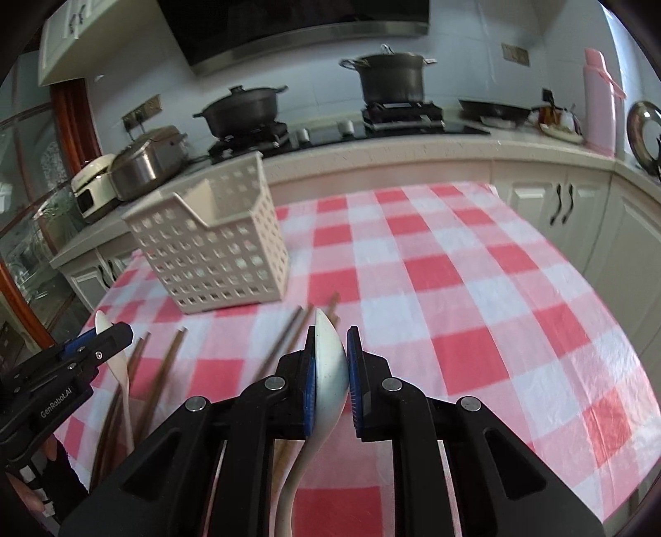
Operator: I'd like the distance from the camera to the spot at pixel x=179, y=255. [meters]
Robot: Roughly 0.231 meters
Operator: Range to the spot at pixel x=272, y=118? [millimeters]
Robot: Roughly 637 millimeters
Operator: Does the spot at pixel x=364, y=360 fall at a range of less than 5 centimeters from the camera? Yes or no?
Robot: No
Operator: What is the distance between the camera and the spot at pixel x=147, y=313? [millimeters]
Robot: Roughly 306 millimeters
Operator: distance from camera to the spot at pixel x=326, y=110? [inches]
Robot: Roughly 34.5 inches
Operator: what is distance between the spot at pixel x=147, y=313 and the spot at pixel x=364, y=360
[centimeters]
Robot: Roughly 35.8 centimeters
